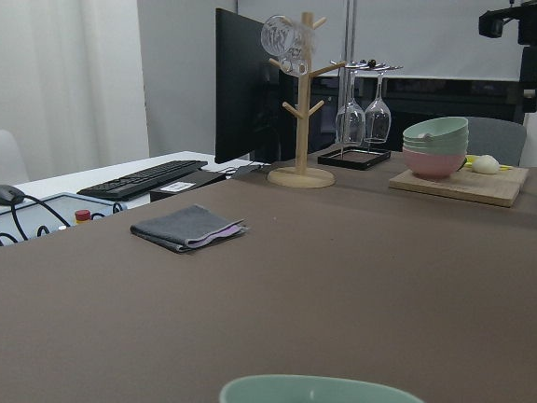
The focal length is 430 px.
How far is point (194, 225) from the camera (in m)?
0.636
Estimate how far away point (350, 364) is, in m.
0.364
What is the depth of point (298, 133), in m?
0.927
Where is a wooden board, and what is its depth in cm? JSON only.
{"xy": [497, 188], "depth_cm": 87.2}
